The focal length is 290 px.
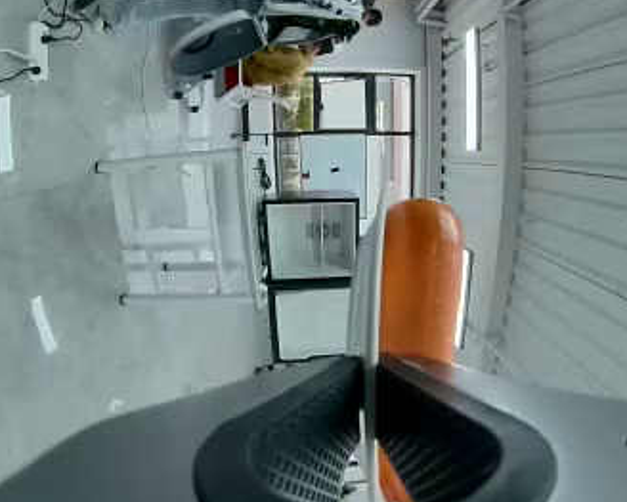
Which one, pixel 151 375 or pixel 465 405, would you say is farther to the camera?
pixel 151 375

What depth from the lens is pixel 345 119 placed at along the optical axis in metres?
4.07

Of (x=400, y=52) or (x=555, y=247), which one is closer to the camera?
(x=555, y=247)

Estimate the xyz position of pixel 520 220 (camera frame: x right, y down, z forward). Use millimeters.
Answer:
(1912, -249, 2248)

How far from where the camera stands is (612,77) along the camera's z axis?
3.340 feet

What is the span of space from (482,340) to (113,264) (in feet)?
11.01

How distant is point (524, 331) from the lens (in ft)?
7.59

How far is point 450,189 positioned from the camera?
12.184 ft

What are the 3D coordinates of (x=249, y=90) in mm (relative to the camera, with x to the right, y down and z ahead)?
(-509, -1178, 1963)

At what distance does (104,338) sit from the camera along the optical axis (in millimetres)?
1319

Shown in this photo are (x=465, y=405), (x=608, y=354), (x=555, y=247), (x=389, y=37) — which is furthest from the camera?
(x=389, y=37)

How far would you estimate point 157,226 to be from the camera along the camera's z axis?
1.87 metres

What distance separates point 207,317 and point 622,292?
3222mm

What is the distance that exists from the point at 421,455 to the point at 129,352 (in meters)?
1.85

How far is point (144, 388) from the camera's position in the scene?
1589 millimetres

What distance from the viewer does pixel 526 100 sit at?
6.169 feet

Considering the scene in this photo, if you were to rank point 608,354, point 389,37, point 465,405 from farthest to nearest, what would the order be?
point 389,37
point 608,354
point 465,405

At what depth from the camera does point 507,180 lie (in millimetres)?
2143

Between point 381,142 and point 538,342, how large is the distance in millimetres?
3426

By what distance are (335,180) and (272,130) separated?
1.15 metres

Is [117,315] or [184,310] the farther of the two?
[184,310]

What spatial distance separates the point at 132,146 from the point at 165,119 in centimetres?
45.8

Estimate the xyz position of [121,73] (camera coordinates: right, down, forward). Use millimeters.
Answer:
(-1134, -962, 1350)
